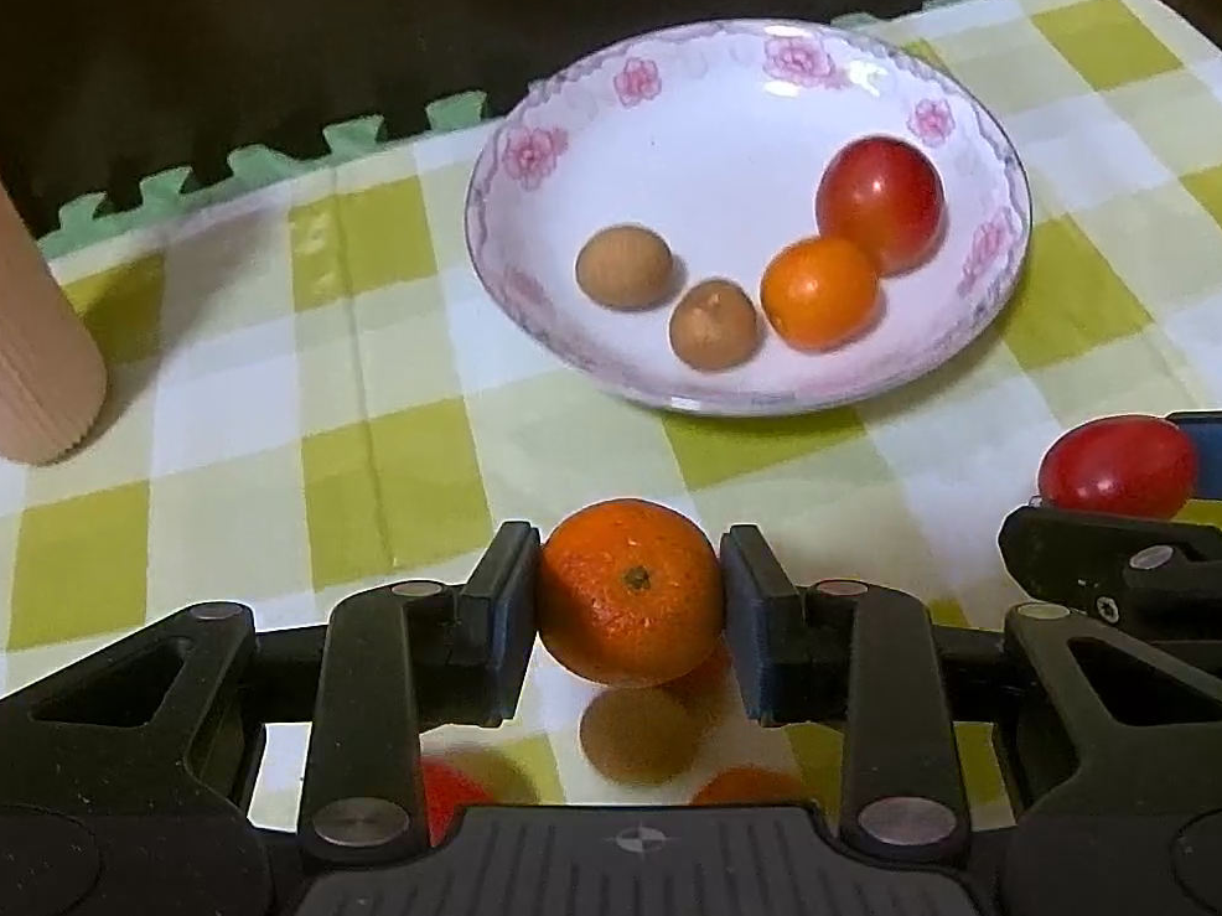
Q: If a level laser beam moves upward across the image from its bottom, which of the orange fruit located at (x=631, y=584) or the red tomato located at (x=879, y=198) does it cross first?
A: The orange fruit
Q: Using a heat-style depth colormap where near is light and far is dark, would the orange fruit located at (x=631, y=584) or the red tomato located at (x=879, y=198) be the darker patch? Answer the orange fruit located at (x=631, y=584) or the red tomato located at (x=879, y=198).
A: The red tomato
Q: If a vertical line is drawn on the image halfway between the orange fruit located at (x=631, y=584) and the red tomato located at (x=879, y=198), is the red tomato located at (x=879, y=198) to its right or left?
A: Right
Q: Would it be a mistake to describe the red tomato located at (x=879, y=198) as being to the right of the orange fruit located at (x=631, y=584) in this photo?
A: No
